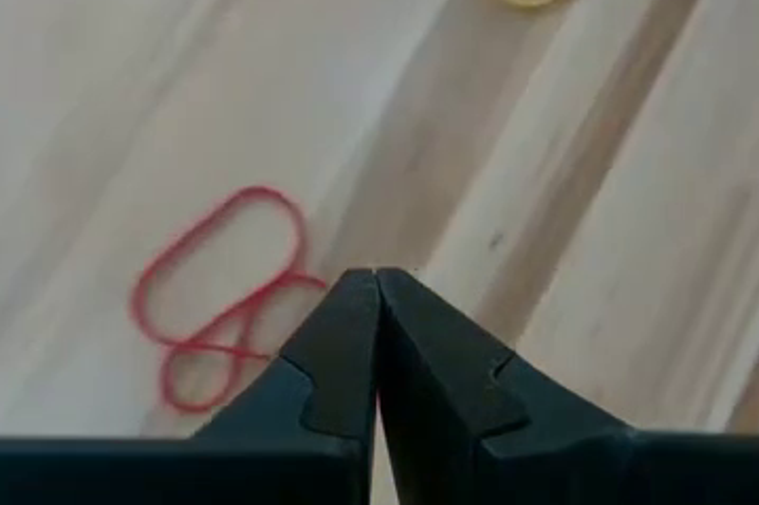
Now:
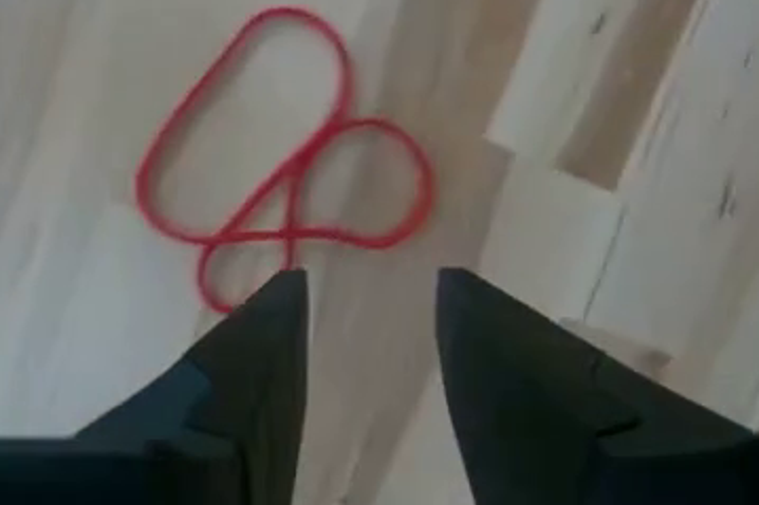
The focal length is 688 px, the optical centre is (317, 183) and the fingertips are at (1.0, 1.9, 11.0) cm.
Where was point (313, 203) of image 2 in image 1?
[260, 332]
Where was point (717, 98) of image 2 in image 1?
[588, 319]
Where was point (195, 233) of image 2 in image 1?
[169, 336]
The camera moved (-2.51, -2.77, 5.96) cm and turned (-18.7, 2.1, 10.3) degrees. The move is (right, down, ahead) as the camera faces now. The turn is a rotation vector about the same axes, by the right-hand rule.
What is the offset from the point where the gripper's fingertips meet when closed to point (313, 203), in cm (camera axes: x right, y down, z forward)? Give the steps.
Same point in image 1: (260, 332)
Lens distortion: small
Corrected for the turn = (260, 332) rotated by (18.7, -2.1, -10.3) degrees = (243, 116)
Parallax in y = 116 - 203 = -87 px
Pixels from centre = 116 - 183 = -67 px
Depth = (focal length · move down - pixels from centre · move ahead) / parallax = (688 · (-2.77) - (-67) · 5.96) / (-87) = (-1905.76 - (-399.32)) / (-87) = -1506.44 / (-87) = 17.3 cm
Right of the camera = (x - centre x) · depth / focal length = (313 - 317) · 17.3 / 688 = -0.1 cm
Down from the camera = (y - centre y) · depth / focal length = (203 - 183) · 17.3 / 688 = 0.5 cm
From the fingertips = (right, down, depth) - fingertips = (-0.1, 0.5, 17.3) - (1.0, 1.9, 11.0) = (-1.1, -1.4, 6.3) cm
Would the fingertips close on that exact spot? no
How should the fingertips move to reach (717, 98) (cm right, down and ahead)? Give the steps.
Same point in image 1: (588, 319)
Lens distortion: small
Corrected for the turn = (588, 319) rotated by (18.7, -2.1, -10.3) degrees = (559, 45)
Parallax in x = 559 - 717 = -158 px
Pixels from centre = 559 - 317 = 242 px
Depth = (focal length · move right - pixels from centre · move ahead) / parallax = (688 · (-2.51) - 242 · 5.96) / (-158) = (-1726.88 - 1442.32) / (-158) = -3169.2 / (-158) = 20.1 cm
Right of the camera = (x - centre x) · depth / focal length = (717 - 317) · 20.1 / 688 = 11.7 cm
Down from the camera = (y - centre y) · depth / focal length = (98 - 183) · 20.1 / 688 = -2.5 cm
From the fingertips = (right, down, depth) - fingertips = (11.7, -2.5, 20.1) - (1.0, 1.9, 11.0) = (10.7, -4.4, 9.1) cm
Would the fingertips close on that exact spot? no
